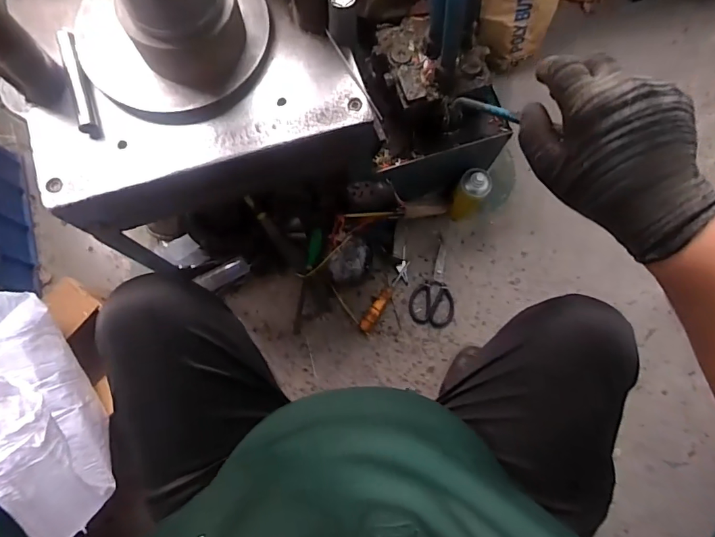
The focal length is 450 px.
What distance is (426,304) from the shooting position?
1014mm

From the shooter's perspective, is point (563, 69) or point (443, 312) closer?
point (563, 69)

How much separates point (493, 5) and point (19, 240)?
46.03 inches

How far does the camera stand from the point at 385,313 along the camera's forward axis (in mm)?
1007

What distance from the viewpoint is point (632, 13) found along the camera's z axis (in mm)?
1223

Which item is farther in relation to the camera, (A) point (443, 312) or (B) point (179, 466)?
(A) point (443, 312)

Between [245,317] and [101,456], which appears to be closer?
[101,456]

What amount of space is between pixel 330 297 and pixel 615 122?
0.77m

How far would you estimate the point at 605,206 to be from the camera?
32.3 cm

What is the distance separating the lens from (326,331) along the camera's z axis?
992 mm

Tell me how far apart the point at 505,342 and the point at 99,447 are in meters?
0.65

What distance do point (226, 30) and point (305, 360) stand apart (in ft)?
2.14

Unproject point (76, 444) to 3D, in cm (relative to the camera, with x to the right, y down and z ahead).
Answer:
(-44.0, 27.4, 70.2)

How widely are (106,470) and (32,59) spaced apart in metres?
0.61

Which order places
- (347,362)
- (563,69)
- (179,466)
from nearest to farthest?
(563,69) → (179,466) → (347,362)

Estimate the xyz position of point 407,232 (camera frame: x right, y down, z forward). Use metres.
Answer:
(0.116, -0.084, 1.038)

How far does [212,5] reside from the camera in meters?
0.55

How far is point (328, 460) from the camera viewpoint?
1.316 feet

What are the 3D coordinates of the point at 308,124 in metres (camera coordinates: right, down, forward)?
(-0.069, -0.202, 0.631)

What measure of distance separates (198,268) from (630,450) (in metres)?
0.99

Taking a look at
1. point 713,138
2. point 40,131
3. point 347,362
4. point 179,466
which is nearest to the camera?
point 179,466

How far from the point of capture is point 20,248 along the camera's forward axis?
963 mm

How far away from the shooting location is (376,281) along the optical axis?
3.299ft
